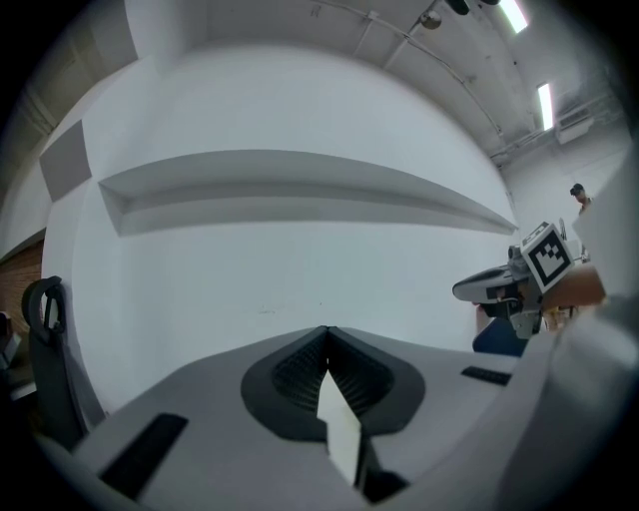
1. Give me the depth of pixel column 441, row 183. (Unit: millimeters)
About 560 mm
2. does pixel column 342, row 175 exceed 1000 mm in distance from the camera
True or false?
False
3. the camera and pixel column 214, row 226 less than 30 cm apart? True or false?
False
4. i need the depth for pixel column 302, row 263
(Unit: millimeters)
About 481 mm
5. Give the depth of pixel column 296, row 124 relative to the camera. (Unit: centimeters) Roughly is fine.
About 37 cm
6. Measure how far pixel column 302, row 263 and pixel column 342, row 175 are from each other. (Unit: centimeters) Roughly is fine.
About 34 cm
